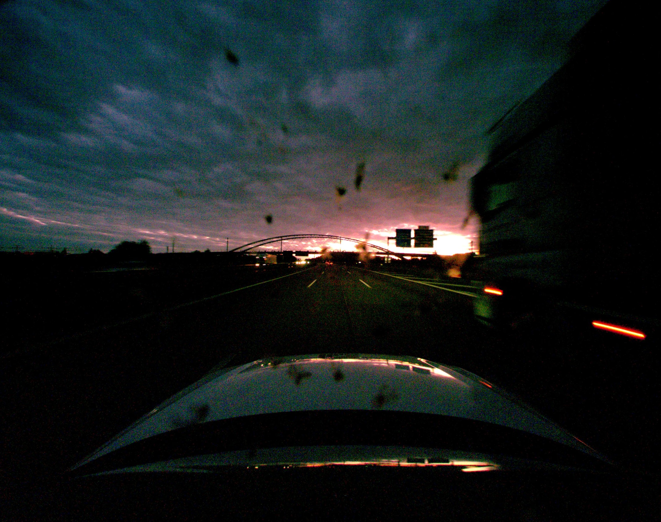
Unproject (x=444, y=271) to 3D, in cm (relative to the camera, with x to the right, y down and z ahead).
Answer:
(991, 108, 2249)

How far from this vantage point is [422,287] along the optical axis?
46.0 ft

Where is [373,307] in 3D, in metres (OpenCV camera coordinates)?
(1.25, 1.54, 8.10)

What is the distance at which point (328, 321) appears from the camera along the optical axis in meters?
6.44

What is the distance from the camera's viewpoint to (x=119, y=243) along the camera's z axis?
184 feet

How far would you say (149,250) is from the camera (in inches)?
2406

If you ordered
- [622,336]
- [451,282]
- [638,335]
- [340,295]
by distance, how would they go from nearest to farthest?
[638,335] < [622,336] < [340,295] < [451,282]

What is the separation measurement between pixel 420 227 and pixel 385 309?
197 feet

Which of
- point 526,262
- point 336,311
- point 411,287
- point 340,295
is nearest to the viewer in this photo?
point 526,262

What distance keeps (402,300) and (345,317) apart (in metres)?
3.49

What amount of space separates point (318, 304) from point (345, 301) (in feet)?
3.56

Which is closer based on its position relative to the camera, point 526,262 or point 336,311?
point 526,262

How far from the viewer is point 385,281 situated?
18168 millimetres

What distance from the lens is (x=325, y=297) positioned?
10.6 metres

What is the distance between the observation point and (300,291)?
13089mm

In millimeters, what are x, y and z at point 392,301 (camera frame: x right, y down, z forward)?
(2167, 1554, 9279)

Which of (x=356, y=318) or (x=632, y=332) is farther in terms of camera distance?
(x=356, y=318)

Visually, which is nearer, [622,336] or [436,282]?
[622,336]

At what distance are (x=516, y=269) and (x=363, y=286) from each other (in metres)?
11.4

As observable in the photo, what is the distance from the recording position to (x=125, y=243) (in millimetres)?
57279

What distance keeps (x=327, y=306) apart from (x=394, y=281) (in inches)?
414

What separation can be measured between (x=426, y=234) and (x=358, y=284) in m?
51.9

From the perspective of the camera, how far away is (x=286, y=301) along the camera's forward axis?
967 centimetres
